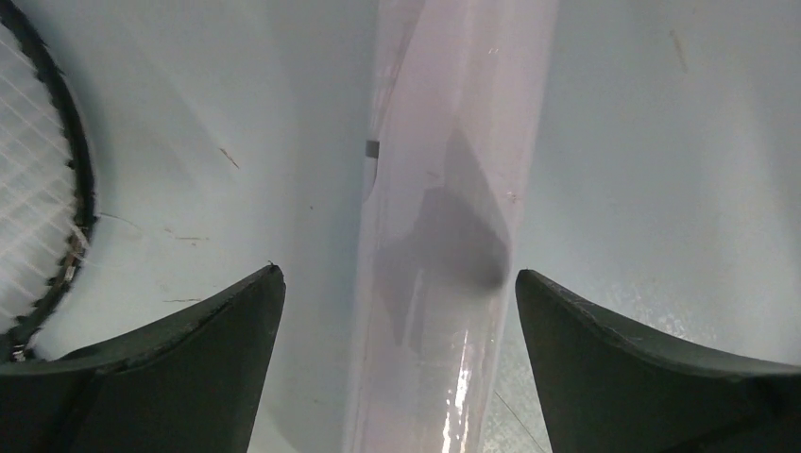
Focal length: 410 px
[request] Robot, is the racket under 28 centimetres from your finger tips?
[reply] Yep.
